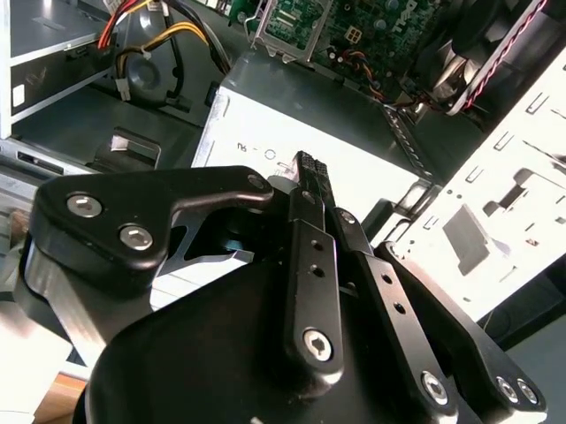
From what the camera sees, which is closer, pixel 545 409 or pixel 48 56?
pixel 545 409

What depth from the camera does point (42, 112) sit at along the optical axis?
10.80 inches

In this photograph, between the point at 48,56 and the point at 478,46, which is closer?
the point at 478,46

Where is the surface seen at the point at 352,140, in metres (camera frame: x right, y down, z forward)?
(0.042, -0.042, 0.211)

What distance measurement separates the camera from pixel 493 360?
90mm

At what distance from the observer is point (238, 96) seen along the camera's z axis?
18.9 centimetres

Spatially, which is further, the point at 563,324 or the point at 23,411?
the point at 563,324

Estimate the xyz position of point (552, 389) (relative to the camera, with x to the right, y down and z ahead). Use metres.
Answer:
(1.273, 0.848, 1.633)

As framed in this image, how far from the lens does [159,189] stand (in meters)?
0.09

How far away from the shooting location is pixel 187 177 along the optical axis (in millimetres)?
102

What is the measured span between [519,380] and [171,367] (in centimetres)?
8.5

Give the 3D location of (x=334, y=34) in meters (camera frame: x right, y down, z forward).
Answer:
(0.044, -0.148, 0.291)

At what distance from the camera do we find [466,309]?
50.7 cm

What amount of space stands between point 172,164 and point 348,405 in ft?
0.80

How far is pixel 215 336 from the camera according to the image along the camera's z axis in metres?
0.07

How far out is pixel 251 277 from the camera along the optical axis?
0.280 feet

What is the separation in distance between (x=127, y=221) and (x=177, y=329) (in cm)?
2.7

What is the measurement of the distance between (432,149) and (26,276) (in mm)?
244

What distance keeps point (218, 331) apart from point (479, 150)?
175 mm

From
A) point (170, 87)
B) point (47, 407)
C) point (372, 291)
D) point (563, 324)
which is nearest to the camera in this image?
point (372, 291)

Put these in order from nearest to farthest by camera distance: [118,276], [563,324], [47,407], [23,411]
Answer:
[118,276] < [23,411] < [47,407] < [563,324]

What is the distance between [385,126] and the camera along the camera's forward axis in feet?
0.90

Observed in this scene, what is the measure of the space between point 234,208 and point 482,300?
50.7 cm
